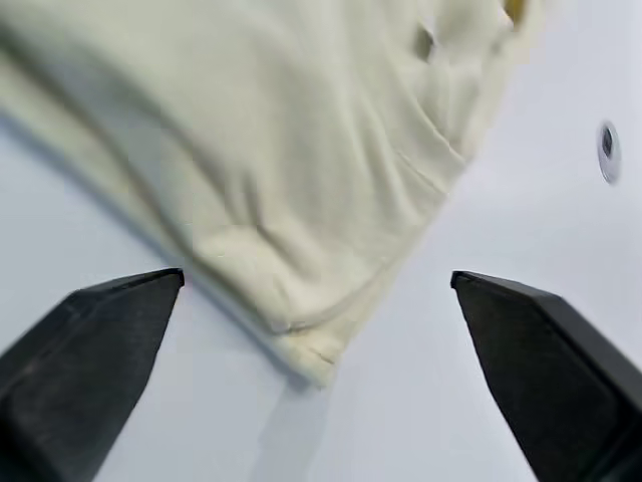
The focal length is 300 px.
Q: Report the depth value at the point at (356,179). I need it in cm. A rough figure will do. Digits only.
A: 13
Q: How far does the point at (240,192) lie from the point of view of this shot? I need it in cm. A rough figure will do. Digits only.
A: 11
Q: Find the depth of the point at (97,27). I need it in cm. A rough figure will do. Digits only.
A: 9
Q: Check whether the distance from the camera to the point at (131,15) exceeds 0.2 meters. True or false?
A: False.
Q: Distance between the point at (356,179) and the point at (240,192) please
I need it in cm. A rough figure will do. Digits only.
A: 5
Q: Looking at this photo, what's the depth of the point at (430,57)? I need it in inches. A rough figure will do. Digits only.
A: 6
